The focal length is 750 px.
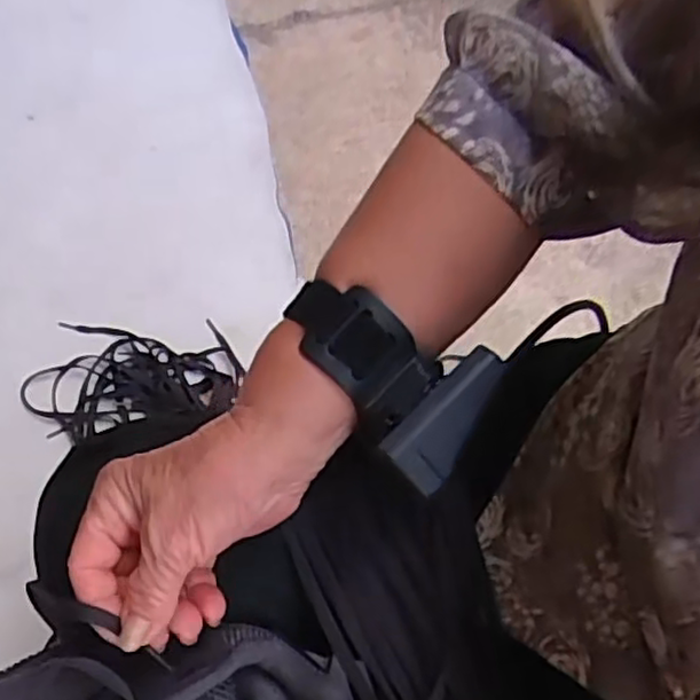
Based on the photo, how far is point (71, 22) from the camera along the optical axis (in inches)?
40.77

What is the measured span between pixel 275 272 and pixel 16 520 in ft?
1.348

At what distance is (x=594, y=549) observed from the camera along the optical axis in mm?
331

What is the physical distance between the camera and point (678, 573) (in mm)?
245

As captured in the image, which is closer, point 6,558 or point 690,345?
point 690,345

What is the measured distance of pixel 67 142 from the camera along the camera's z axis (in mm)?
919

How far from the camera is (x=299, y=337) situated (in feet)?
1.024

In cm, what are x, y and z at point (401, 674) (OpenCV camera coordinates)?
(2.4, 15.3, 34.6)

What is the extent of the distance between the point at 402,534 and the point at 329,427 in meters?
0.086

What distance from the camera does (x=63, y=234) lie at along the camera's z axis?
0.862 m

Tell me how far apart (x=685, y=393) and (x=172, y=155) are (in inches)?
32.01

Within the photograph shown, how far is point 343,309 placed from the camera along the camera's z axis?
31.2cm

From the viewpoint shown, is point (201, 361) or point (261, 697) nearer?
point (261, 697)

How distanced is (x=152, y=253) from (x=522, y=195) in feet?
2.068

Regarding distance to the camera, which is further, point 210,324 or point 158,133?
point 158,133

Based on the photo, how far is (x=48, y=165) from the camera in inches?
35.18

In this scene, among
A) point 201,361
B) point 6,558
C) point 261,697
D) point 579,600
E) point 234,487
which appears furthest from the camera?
point 201,361

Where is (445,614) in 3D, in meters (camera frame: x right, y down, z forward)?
(0.045, 0.128, 0.363)

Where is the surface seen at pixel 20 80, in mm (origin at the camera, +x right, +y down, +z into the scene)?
(-422, -340, 959)

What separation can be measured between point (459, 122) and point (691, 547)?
17.6cm

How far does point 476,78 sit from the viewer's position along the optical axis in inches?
12.50

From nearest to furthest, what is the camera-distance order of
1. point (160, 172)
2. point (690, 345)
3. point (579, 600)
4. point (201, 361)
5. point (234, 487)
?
point (690, 345) → point (234, 487) → point (579, 600) → point (201, 361) → point (160, 172)

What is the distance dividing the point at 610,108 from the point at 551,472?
158 mm
